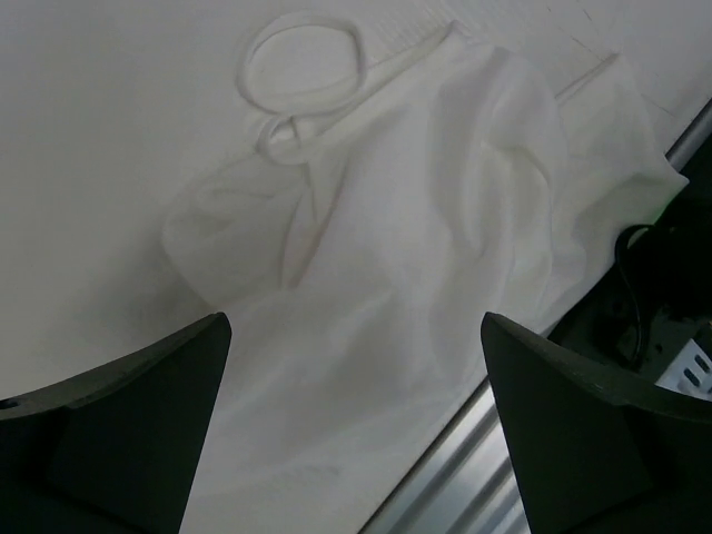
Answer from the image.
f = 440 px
A straight line from the surface at x=70, y=234 to the surface at x=541, y=207 would be 211mm long.
The surface at x=72, y=332 is at a depth of 195mm.
The surface at x=167, y=170 and the surface at x=624, y=480 sit about 197mm from each other.
The surface at x=284, y=278 and the surface at x=72, y=332 sit about 97mm from each other.
The photo places the surface at x=46, y=110 at a depth of 182mm.
The estimated depth of the surface at x=284, y=278 from the camera is 209mm.
The distance between the lens and the surface at x=167, y=170 is 195mm.
From the viewpoint of this photo, the surface at x=624, y=480 is 71mm away.
